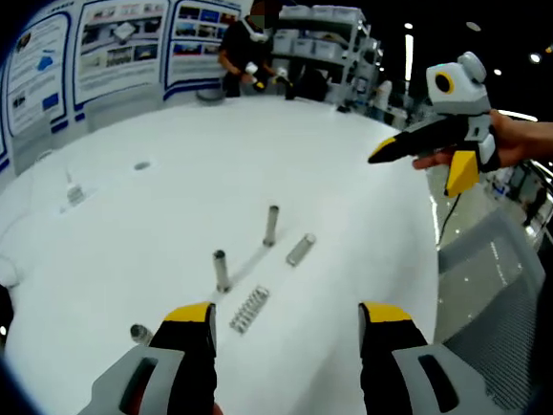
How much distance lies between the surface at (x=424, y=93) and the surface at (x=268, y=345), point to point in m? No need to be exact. 6.47 meters
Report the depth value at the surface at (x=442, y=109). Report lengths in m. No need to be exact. 0.16 meters
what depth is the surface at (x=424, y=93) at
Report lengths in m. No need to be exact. 3.86 meters
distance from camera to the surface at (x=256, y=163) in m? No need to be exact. 0.43 meters
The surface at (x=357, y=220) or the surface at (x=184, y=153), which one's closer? The surface at (x=357, y=220)
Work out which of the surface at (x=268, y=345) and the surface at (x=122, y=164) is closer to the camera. The surface at (x=268, y=345)
